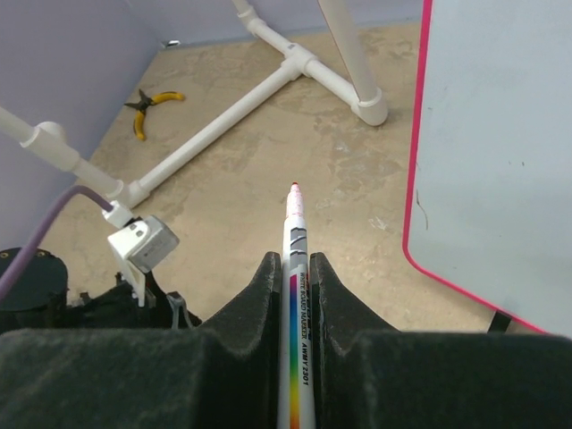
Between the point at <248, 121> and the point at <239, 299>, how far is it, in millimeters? 565 mm
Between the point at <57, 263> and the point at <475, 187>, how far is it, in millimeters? 320 mm
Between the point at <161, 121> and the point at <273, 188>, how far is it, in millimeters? 330 mm
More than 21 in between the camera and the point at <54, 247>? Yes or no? yes
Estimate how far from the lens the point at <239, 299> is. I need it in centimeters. 10.3 cm
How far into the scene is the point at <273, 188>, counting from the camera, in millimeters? 547 mm
